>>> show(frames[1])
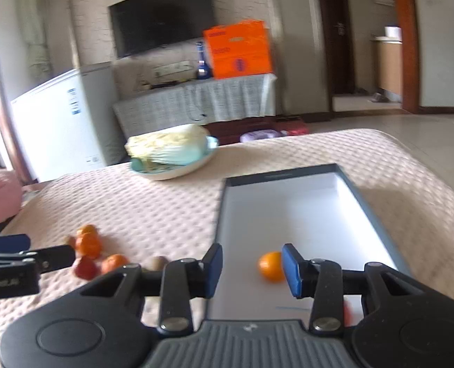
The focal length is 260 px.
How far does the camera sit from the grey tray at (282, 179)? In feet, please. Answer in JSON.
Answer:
{"estimate_ft": 1.2}
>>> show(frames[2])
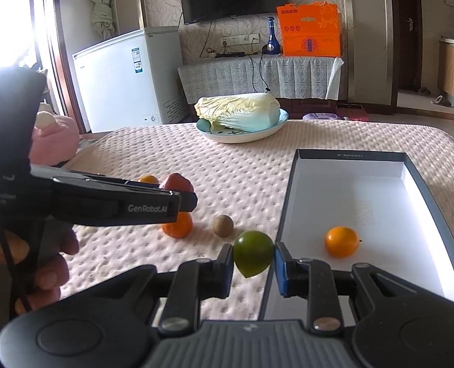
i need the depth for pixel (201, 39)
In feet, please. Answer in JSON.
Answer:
{"estimate_ft": 6.8}
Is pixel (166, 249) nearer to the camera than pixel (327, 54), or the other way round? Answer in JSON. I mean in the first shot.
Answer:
{"estimate": "pixel (166, 249)"}
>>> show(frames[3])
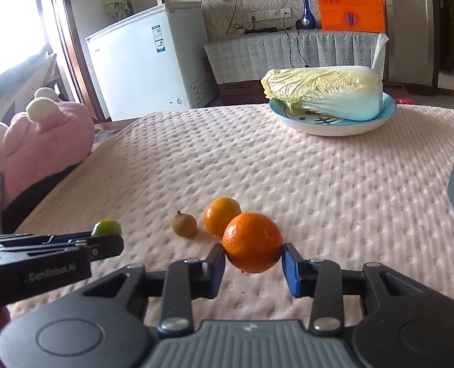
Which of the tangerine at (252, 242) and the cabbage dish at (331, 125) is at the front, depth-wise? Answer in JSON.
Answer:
{"estimate": "tangerine"}
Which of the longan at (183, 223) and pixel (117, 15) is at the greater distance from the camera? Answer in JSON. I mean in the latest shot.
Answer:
{"estimate": "pixel (117, 15)"}
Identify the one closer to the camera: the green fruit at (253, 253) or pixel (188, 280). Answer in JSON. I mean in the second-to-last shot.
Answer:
{"estimate": "pixel (188, 280)"}
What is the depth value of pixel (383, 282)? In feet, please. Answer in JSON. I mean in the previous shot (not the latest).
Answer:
{"estimate_ft": 0.2}
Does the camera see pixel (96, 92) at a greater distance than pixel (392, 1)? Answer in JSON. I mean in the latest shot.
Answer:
{"estimate": true}
